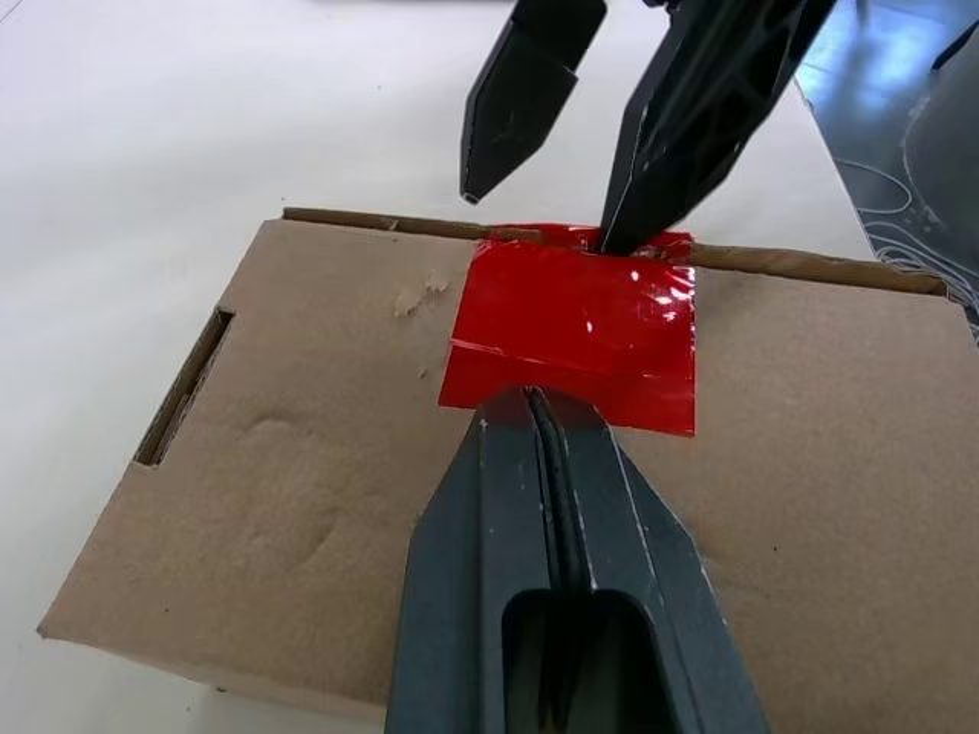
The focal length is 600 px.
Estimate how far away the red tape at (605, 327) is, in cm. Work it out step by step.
Physical size ~ 4.5 cm
Endpoints: (459, 309), (691, 338)
Size in pixels = sqrt((691 - 459)**2 + (338 - 309)**2) = 234 px
Depth = focal length * physical size / size in pixels = 600 * 4.5 / 234 = 11.5 cm
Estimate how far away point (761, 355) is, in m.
0.110
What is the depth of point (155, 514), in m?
0.099
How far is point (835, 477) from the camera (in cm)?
9.6
